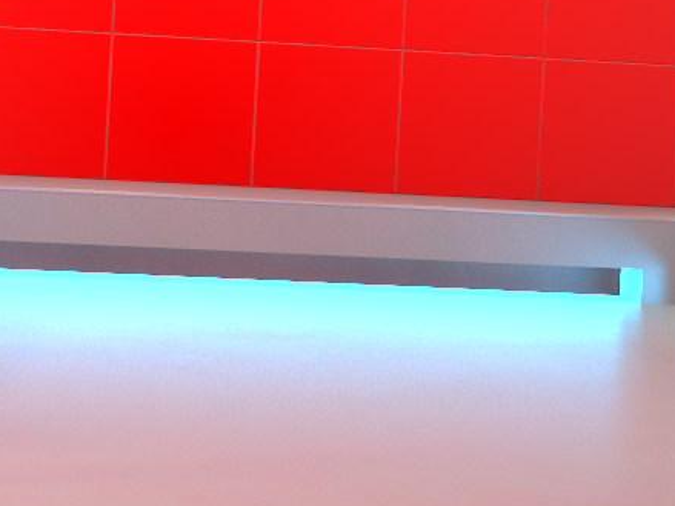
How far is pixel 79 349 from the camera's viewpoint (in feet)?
8.79

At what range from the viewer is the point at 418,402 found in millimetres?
2358

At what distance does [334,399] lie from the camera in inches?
92.2

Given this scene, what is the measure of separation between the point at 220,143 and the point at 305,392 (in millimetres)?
2370

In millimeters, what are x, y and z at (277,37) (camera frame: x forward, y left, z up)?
(4632, 206, 738)

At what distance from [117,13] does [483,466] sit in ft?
9.87

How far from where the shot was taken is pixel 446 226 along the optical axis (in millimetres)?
3946

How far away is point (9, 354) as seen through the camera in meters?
2.58

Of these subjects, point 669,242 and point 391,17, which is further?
point 391,17

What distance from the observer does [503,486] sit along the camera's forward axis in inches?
71.8

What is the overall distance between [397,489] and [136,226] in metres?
2.20

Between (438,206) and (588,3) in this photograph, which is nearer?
(438,206)

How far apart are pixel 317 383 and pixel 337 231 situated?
1469 millimetres

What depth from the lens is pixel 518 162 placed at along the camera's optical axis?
4.77 meters

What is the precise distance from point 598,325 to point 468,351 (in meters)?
0.67

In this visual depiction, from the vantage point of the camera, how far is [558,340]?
10.5 feet

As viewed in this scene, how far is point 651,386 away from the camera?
8.68 feet

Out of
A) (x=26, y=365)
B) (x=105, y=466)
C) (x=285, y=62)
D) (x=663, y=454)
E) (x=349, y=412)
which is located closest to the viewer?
(x=105, y=466)

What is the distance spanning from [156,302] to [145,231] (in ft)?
1.46

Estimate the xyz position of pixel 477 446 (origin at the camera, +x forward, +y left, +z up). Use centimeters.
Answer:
(205, -20, -28)

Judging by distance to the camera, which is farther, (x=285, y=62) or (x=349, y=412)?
(x=285, y=62)

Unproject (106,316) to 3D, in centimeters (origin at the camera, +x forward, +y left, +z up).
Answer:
(316, 53, -14)

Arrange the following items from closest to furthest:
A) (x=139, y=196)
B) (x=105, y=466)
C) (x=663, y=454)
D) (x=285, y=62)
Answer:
(x=105, y=466) → (x=663, y=454) → (x=139, y=196) → (x=285, y=62)
